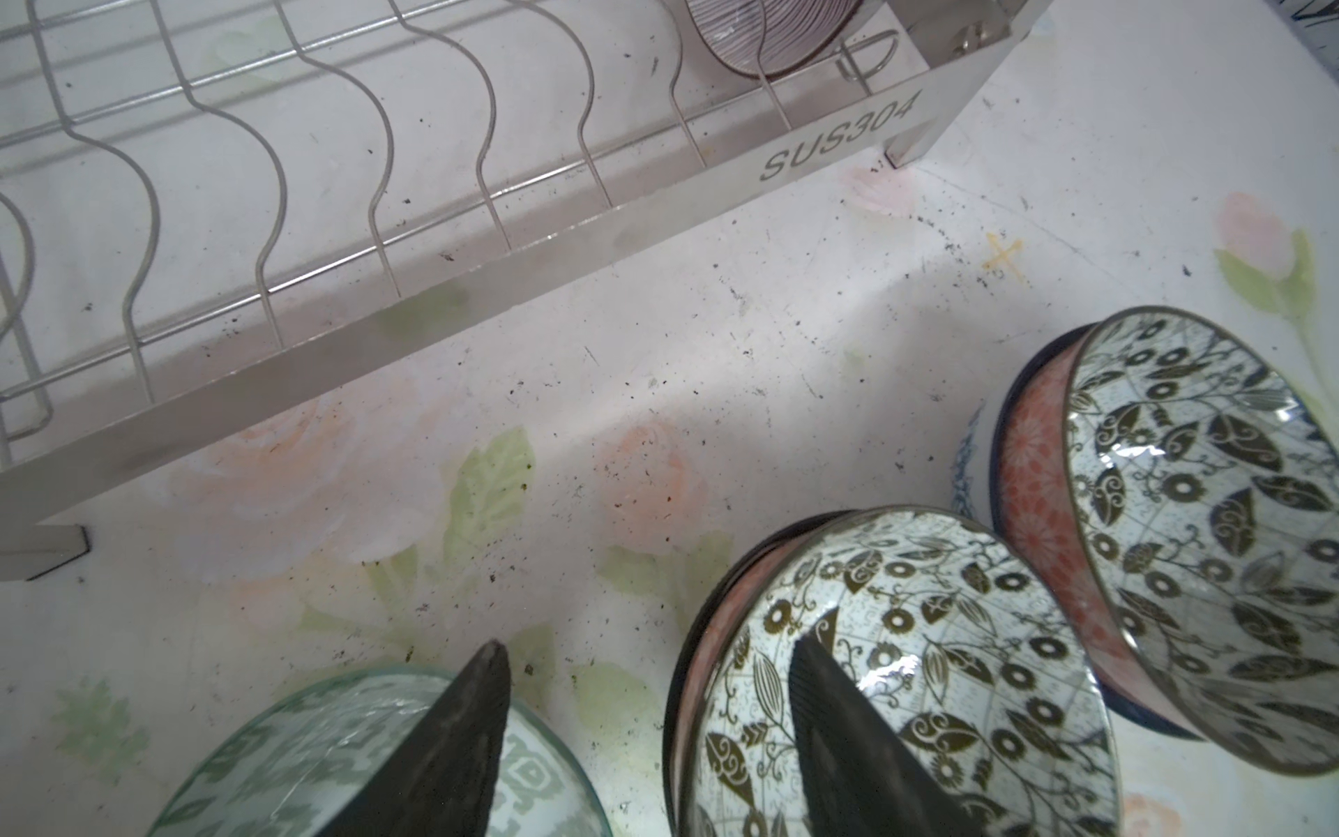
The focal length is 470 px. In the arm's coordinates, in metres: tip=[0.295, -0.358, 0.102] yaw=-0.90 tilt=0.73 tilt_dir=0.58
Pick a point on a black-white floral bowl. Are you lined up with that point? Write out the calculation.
Black-white floral bowl: at (941, 626)
Spot straight below the gripper: (630, 610)
Offset right in the image ~ 0.096 m
Offset up in the image ~ -0.001 m
Image right, in the arm's axes = (cos(yaw), sin(yaw)) = (cos(-0.90), sin(-0.90)) = (0.622, -0.783)
Image up, in the arm's axes = (-sin(yaw), cos(yaw)) = (0.783, 0.622)
Move = offset right * image right + offset up * image up = 0.096 * (0.622, -0.783) + (-0.001) * (0.783, 0.622) = (0.059, -0.076) m
New position = tip + move = (0.295, -0.358) + (0.059, -0.076) = (0.354, -0.434) m
Length of the move = sqrt(0.059**2 + (-0.076)**2) = 0.096 m
Lined up (within 0.02 m)? 0.096 >= 0.02, so no
